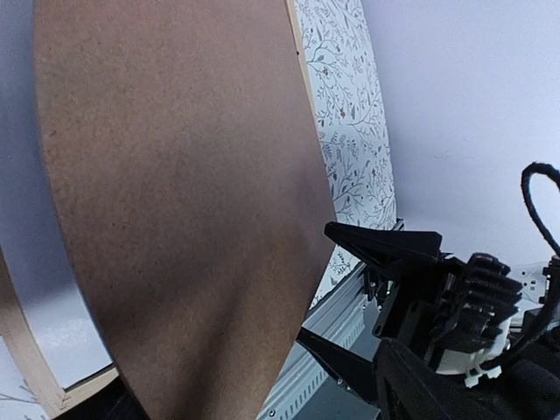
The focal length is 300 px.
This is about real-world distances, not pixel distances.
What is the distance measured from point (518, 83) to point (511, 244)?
1.278 ft

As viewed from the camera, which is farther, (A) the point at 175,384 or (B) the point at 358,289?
(B) the point at 358,289

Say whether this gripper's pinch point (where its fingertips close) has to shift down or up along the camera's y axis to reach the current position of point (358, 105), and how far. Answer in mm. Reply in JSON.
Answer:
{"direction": "up", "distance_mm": 240}

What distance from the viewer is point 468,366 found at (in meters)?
0.146

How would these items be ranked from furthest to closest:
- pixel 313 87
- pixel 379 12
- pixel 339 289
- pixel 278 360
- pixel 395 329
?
pixel 379 12 → pixel 339 289 → pixel 313 87 → pixel 395 329 → pixel 278 360

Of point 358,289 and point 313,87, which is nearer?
point 313,87

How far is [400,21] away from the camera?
619 millimetres

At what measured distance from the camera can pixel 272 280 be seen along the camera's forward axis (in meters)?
0.153

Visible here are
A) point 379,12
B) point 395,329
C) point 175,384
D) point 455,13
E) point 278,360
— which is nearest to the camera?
point 175,384

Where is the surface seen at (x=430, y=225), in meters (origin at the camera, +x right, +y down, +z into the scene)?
(0.397, 0.050, 0.707)

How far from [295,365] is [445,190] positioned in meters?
0.567

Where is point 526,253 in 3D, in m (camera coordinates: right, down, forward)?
(0.620, 0.118, 0.559)

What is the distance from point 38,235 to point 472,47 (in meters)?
0.825

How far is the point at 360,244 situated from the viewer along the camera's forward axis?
20.0 centimetres

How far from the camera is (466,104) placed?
582mm

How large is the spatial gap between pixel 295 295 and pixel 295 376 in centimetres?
22.9

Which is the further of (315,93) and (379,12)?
(379,12)

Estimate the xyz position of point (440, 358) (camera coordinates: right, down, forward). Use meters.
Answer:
(0.099, 0.092, 0.146)

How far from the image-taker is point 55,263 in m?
0.142

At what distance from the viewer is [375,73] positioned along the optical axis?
64.1 cm

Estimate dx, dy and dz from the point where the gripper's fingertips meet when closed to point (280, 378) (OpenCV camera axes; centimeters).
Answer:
(0.3, 15.2, 21.9)

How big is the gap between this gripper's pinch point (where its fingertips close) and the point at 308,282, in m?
0.104

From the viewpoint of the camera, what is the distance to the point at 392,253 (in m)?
0.188

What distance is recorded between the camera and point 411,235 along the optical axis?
0.184 meters

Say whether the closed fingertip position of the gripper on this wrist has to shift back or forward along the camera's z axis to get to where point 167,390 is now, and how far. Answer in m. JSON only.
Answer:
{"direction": "back", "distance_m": 0.017}

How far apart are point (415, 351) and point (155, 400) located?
140mm

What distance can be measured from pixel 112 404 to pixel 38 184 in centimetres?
14.2
